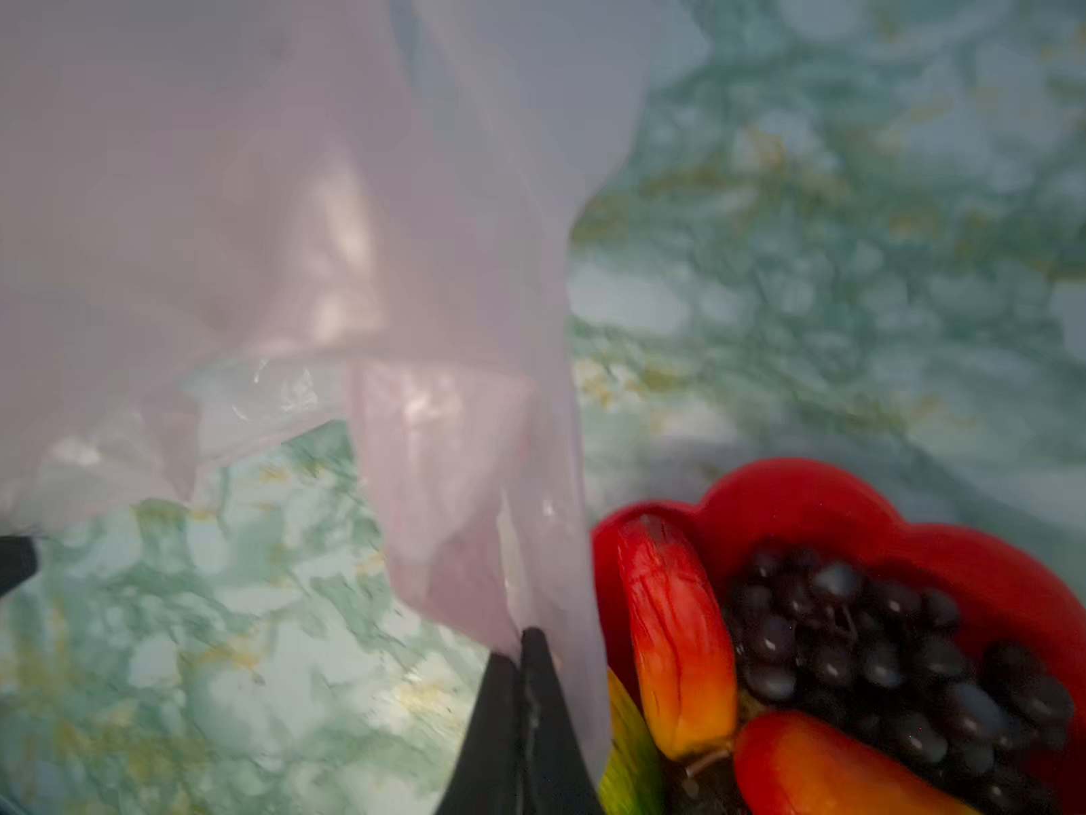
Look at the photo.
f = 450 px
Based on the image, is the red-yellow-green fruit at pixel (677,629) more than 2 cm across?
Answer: yes
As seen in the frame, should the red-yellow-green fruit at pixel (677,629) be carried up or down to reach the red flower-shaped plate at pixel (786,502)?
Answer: up
